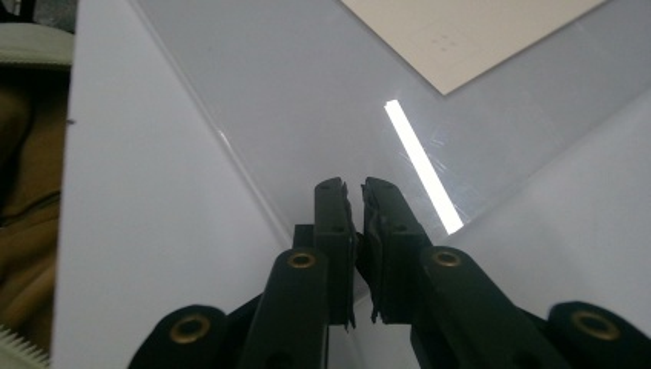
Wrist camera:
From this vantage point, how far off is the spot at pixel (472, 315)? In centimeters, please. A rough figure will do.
Around 5 centimeters.
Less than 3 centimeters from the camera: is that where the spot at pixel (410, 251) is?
Nope
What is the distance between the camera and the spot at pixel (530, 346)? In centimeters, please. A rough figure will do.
Roughly 5 centimeters from the viewpoint.
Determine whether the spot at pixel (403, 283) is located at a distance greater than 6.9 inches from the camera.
Nope
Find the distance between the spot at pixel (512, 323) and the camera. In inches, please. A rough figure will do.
Around 2 inches.
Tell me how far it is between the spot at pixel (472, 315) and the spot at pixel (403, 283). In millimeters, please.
25 millimeters
